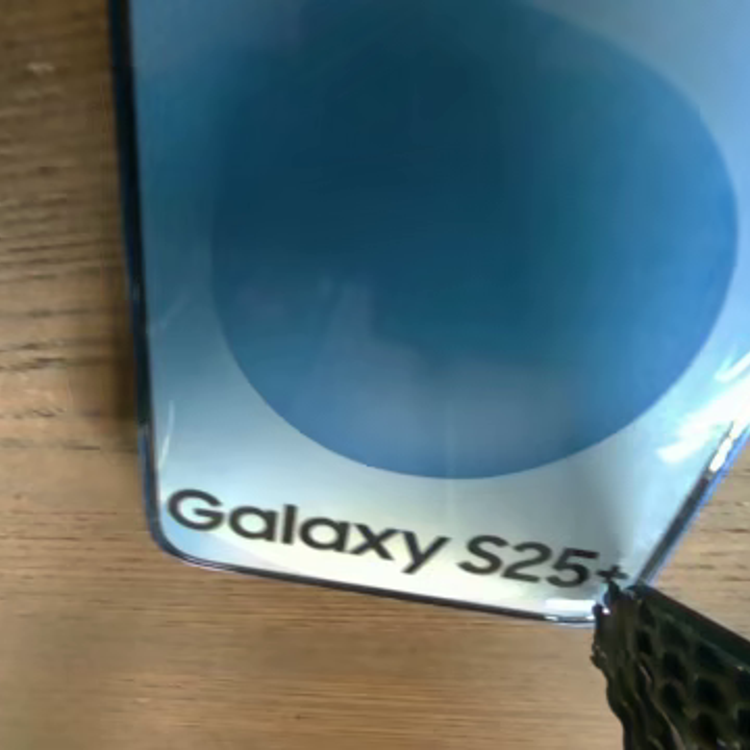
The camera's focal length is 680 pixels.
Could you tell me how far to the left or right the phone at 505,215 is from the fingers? Roughly 2.2 centimetres right.
